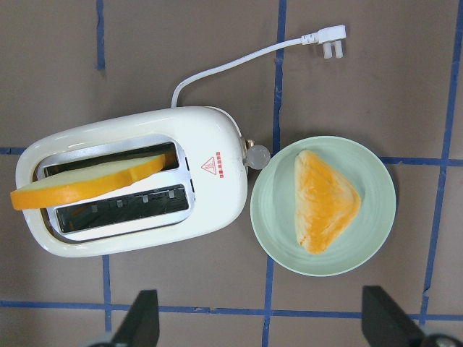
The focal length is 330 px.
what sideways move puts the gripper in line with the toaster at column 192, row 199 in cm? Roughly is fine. My estimate is 5 centimetres to the left.
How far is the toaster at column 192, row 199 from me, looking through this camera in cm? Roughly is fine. About 32 centimetres.
